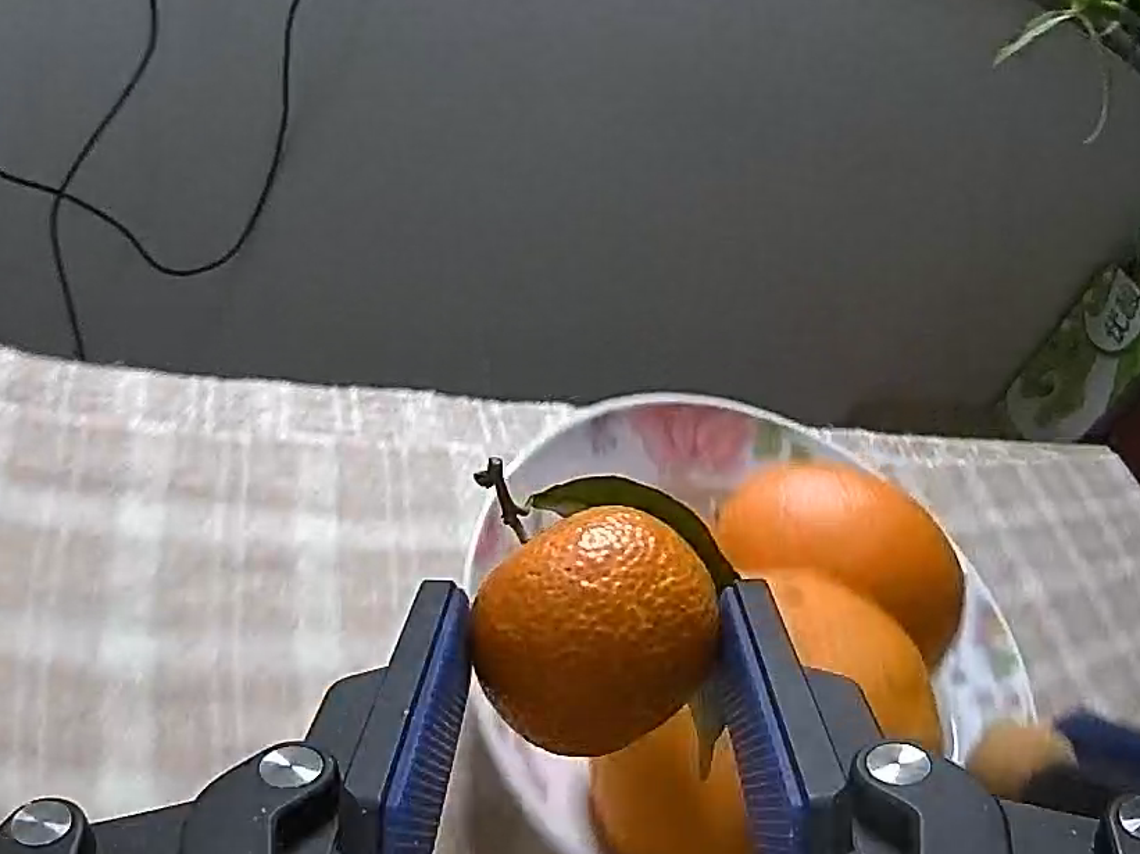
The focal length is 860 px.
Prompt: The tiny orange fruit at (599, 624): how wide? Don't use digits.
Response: Three centimetres.

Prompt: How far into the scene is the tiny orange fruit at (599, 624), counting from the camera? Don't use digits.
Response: Ten centimetres.

